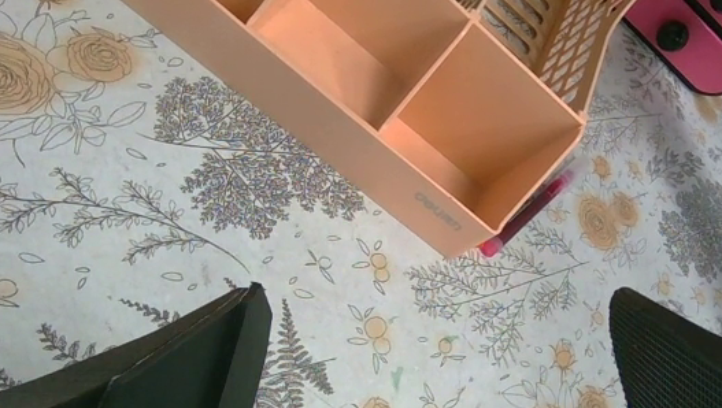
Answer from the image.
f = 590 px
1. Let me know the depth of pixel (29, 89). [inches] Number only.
10.7
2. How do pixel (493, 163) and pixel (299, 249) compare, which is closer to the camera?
pixel (299, 249)
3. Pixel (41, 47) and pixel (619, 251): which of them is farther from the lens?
pixel (619, 251)
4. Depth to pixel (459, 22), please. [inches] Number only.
11.6
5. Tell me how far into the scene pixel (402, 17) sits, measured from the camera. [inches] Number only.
12.2
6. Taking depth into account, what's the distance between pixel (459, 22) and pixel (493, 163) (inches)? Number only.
3.7
